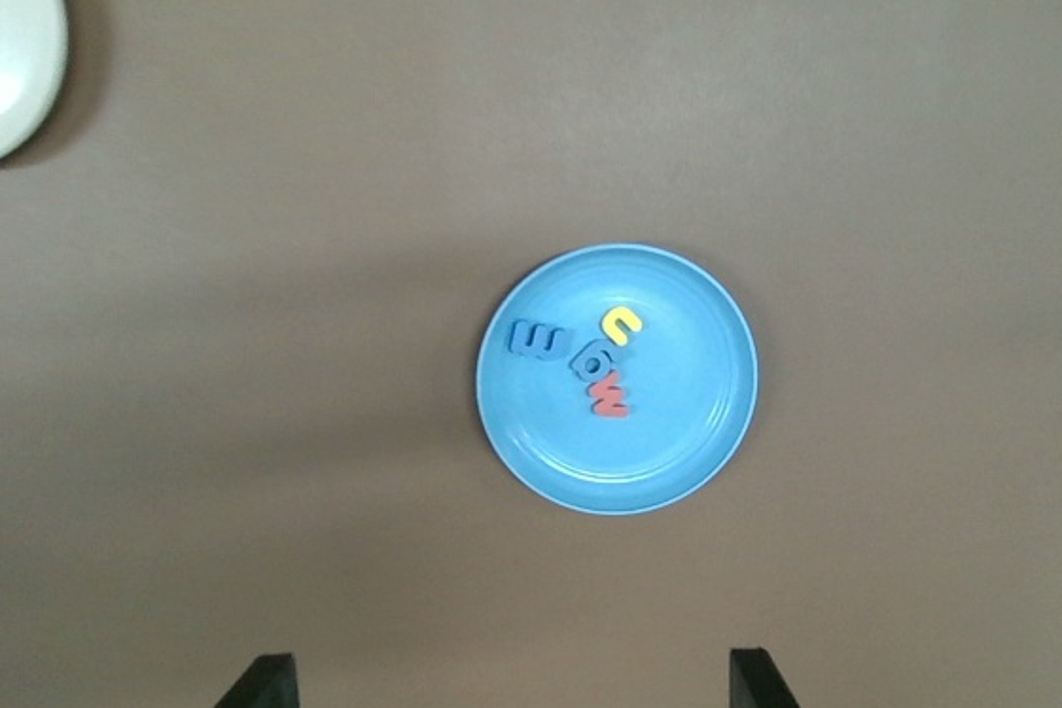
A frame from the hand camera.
1. Looking at the sky-blue plate at pixel [688, 368], how wide is it?
Around 198 millimeters, I'd say.
2. what depth is the sky-blue plate at pixel [688, 368] at
534 millimeters from the camera.
